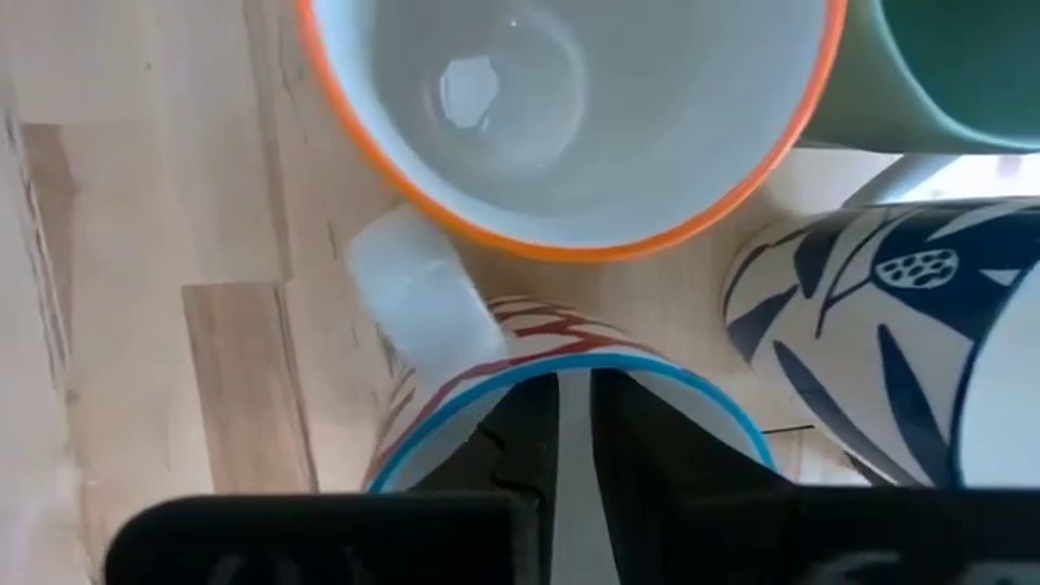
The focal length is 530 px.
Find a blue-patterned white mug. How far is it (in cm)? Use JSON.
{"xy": [883, 294], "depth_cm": 12.6}
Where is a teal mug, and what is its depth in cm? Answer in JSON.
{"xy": [894, 104], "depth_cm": 10.6}
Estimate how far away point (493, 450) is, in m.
0.068
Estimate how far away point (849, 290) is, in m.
0.137
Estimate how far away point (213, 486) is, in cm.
23.3
